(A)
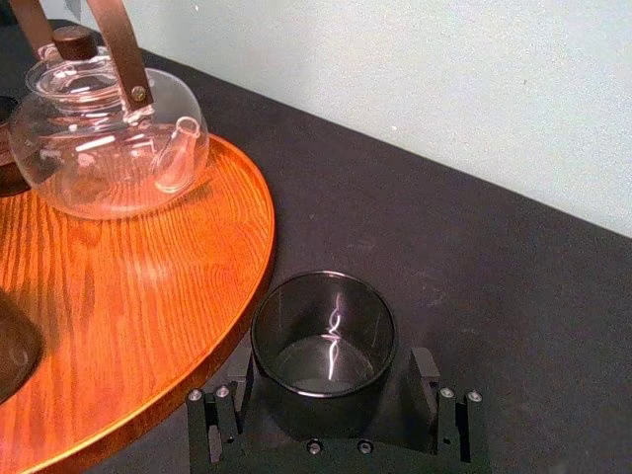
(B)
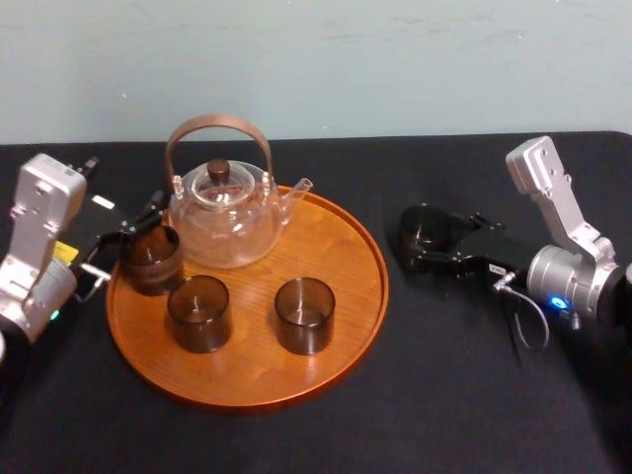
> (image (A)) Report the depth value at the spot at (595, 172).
The depth of the spot at (595, 172) is 29.4 cm.
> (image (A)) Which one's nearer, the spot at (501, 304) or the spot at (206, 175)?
For the spot at (501, 304) versus the spot at (206, 175), closer to the camera is the spot at (501, 304).
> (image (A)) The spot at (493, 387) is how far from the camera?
The spot at (493, 387) is at a depth of 20.9 cm.
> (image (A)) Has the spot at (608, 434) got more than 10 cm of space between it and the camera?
yep
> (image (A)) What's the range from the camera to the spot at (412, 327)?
The spot at (412, 327) has a depth from the camera of 23.6 cm.
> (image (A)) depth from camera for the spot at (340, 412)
The estimated depth of the spot at (340, 412) from the camera is 17.0 cm.
